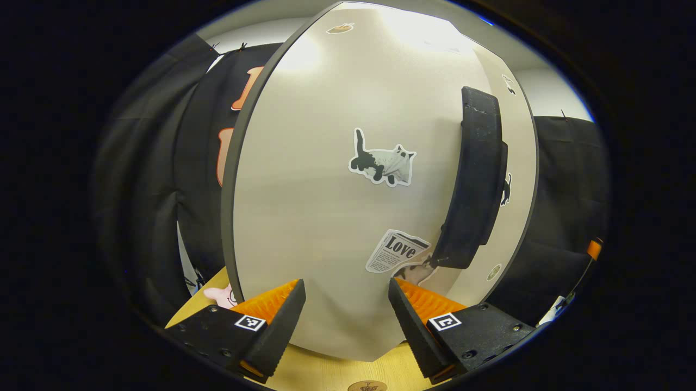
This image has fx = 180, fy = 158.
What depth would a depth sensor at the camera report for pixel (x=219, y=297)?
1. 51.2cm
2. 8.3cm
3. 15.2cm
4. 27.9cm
4
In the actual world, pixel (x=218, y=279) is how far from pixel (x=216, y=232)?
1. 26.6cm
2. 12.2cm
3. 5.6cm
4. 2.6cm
1
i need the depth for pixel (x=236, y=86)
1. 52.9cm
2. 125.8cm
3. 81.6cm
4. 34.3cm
1
